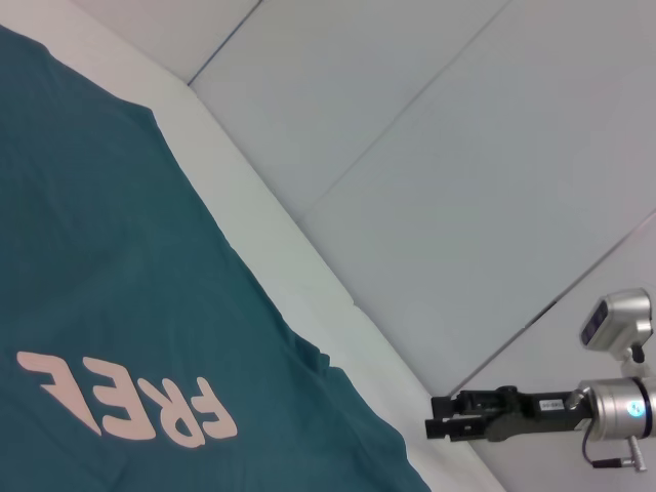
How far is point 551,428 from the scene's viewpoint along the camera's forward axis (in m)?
0.606

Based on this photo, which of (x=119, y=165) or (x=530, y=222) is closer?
(x=119, y=165)

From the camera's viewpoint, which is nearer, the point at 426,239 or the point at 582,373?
the point at 582,373

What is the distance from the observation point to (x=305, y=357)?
0.600 m

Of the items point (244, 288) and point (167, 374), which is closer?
point (167, 374)

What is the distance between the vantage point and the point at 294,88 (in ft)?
3.697

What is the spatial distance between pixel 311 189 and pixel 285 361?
554mm

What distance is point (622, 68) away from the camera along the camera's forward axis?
87.2 centimetres

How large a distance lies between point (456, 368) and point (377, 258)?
0.687 ft

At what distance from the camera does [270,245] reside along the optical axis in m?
0.831

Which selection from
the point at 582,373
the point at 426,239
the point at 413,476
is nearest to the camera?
the point at 413,476

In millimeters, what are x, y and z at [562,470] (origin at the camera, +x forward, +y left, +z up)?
(818, -312, -286)

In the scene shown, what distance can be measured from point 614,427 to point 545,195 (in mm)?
395

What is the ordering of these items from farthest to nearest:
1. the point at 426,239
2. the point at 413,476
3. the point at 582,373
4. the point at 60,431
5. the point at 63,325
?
the point at 426,239
the point at 582,373
the point at 413,476
the point at 63,325
the point at 60,431

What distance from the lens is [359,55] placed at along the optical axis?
1.074m

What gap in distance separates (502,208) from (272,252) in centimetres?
35.2

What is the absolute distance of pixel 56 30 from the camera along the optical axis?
0.805 meters

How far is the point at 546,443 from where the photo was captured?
32.80 inches

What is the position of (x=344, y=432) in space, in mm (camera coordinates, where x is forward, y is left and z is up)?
(538, -20, -156)

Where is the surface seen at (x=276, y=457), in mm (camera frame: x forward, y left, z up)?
(431, 31, -142)

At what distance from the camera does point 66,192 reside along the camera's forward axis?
1.586 feet

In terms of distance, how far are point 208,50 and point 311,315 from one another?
0.684m

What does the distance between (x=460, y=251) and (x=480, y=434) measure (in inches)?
13.94
